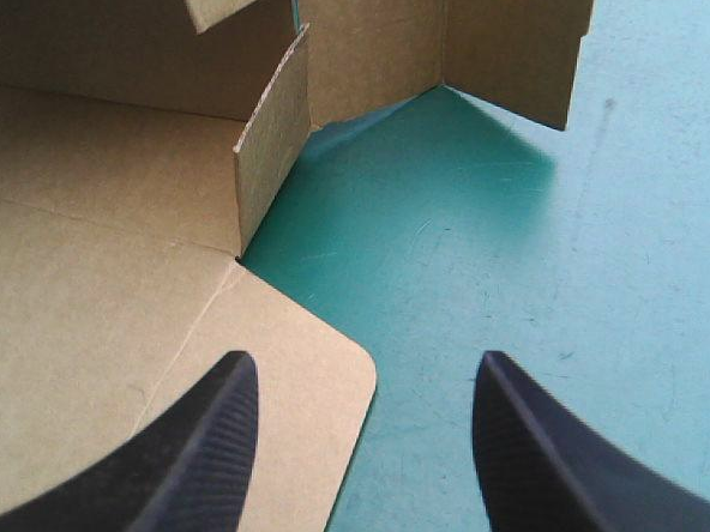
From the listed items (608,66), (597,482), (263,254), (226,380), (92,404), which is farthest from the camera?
(608,66)

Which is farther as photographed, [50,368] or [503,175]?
[503,175]

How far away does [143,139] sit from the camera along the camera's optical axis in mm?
404

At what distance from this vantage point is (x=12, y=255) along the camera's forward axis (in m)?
0.354

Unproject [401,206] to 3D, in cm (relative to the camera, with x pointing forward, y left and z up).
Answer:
(34.9, -2.7, 3.5)

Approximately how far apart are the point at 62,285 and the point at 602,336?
28.8cm

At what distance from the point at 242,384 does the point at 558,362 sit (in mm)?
212

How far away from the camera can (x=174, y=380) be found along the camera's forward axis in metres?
0.296

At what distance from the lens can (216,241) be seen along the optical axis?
13.57 inches

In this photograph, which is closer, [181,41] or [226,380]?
[226,380]

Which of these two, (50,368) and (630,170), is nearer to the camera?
(50,368)

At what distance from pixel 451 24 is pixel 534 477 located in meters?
0.337

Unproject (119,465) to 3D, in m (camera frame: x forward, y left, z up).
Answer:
(0.079, 0.031, -0.026)

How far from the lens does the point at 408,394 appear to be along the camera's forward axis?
0.281 meters

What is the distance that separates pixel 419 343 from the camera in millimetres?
296

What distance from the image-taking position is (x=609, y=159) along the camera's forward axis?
35.4cm

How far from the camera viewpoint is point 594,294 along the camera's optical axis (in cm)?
30.3

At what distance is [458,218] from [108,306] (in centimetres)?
20.0

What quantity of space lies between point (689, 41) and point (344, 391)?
343 mm

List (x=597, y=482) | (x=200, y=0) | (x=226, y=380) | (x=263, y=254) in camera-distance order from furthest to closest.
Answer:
1. (x=263, y=254)
2. (x=200, y=0)
3. (x=226, y=380)
4. (x=597, y=482)

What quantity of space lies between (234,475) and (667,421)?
0.733 ft

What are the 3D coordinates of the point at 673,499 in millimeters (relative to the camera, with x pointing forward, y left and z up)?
(72, -38, -27)

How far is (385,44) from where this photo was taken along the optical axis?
0.358 meters
